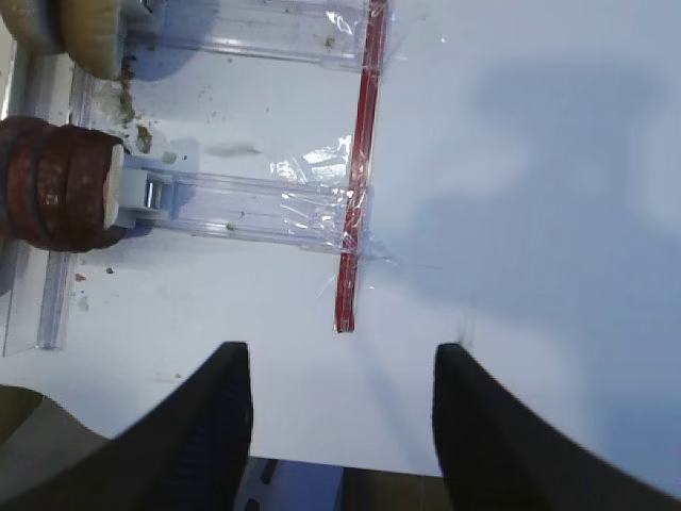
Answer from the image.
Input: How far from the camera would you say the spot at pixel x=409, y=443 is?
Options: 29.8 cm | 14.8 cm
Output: 29.8 cm
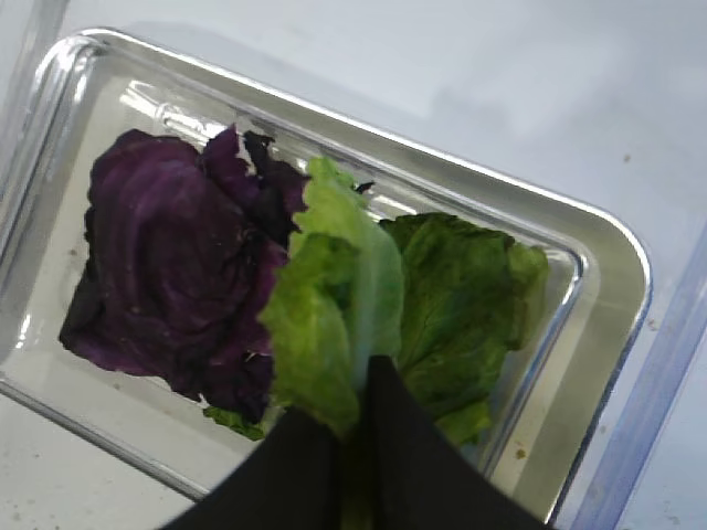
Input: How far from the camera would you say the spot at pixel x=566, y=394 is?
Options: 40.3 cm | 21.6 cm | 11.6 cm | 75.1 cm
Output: 21.6 cm
